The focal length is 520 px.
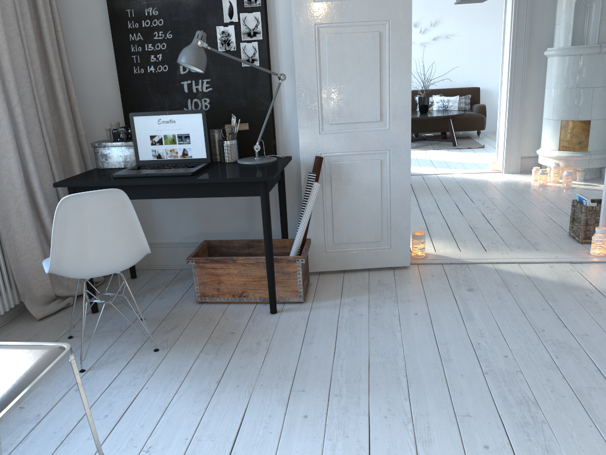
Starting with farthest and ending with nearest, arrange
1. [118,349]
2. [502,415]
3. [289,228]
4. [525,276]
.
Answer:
[289,228] > [525,276] > [118,349] > [502,415]

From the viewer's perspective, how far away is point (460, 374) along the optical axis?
7.18 ft

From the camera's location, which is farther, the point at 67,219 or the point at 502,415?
the point at 67,219

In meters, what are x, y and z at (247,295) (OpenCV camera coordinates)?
(-0.31, 0.33, 2.97)

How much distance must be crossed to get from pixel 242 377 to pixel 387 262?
4.66ft

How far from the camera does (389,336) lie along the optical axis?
8.29 feet

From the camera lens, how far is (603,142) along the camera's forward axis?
5339 millimetres

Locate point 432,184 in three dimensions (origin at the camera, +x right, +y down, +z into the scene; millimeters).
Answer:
(1413, -574, 5735)

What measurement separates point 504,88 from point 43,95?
4874 millimetres

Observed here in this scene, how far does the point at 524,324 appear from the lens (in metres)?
2.57

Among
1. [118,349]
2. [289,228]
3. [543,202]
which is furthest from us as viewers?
[543,202]

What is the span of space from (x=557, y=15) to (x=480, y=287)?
3.79m

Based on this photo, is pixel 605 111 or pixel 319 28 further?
pixel 605 111

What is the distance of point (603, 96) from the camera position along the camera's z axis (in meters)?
5.20

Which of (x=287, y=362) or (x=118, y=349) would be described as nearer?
(x=287, y=362)

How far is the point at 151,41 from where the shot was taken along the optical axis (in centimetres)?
314

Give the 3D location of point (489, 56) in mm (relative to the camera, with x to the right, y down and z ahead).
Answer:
(3342, -3239, 9421)

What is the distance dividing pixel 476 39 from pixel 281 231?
7.74 metres

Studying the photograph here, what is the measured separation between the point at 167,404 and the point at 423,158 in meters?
6.02

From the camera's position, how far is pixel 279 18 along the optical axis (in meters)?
3.07

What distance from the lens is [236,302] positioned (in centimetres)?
300

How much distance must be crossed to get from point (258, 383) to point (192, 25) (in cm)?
211

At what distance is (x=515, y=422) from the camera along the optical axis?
1.88 meters
